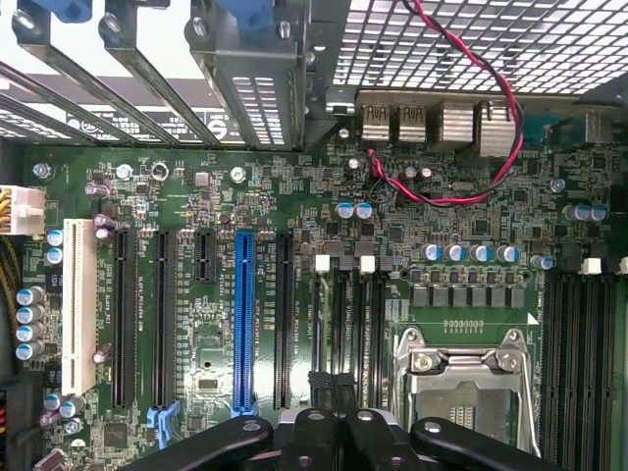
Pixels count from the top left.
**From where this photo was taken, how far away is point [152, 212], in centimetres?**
~20.0 cm.

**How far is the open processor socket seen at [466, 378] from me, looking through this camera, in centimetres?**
~19.9 cm.

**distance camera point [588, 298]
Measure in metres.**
~0.205 m.

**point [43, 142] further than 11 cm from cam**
Yep.

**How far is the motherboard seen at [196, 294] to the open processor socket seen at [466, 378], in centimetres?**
~14.7 cm.

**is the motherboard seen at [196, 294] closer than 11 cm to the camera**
Nope.

